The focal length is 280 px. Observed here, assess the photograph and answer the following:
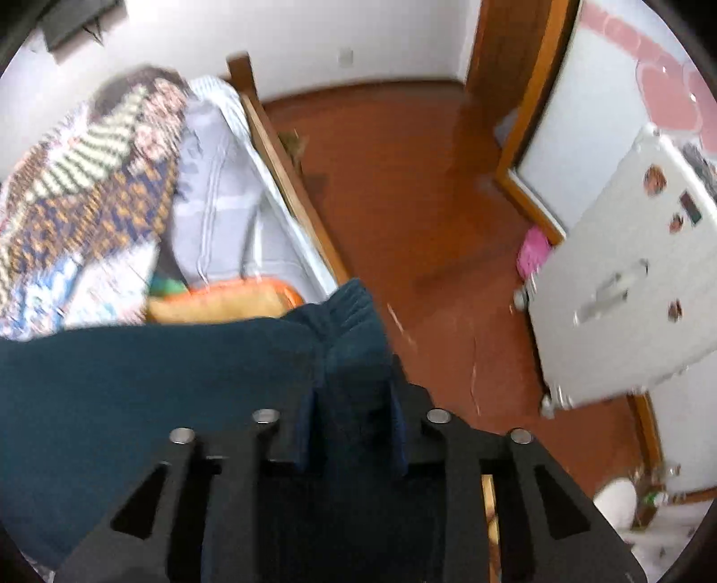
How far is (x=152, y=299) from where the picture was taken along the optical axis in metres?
0.150

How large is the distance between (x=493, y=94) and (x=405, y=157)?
0.969 m

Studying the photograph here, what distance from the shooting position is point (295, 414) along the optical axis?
0.266ft

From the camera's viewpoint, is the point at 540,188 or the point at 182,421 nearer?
the point at 182,421

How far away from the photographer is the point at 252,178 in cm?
25.4

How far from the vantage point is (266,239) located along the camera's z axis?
0.213 metres

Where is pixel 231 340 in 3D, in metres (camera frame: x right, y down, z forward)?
(-0.061, 0.022, 0.132)

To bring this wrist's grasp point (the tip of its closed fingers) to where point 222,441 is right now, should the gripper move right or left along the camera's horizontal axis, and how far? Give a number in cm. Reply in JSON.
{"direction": "left", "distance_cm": 3.8}

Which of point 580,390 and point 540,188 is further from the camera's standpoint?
point 540,188

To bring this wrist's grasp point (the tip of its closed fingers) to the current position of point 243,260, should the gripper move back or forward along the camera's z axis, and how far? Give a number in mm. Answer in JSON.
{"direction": "forward", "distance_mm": 67}

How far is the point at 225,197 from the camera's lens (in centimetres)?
22.1

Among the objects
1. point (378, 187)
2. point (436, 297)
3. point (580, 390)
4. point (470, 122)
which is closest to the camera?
point (580, 390)

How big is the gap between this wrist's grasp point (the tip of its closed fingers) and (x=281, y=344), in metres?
0.038

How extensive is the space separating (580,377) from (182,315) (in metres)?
0.664

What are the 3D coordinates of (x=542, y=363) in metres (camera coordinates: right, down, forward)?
(0.482, 0.167, 0.559)

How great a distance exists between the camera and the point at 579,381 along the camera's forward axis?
414 millimetres

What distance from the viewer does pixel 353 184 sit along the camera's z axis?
0.898 metres

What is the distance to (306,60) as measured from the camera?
1.039m

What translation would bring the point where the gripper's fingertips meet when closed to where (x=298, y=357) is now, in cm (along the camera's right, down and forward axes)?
(-2.6, -0.7, 0.4)

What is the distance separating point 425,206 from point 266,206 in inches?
28.78

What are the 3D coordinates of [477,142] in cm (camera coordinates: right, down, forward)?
(59.8, -72.7, 105.5)

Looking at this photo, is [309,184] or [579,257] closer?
[579,257]

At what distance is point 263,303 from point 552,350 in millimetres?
647

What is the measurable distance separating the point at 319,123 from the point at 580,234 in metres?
1.131

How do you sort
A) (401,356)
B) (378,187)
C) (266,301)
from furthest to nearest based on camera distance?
(378,187), (401,356), (266,301)

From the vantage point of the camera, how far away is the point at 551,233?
0.729m
